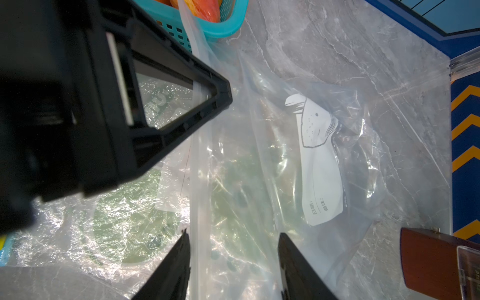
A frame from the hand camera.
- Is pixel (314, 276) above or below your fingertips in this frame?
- below
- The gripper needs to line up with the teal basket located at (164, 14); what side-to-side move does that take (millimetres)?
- 67 mm left
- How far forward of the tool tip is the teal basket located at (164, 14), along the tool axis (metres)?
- 0.126 m
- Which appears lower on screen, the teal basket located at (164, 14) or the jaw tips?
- the jaw tips
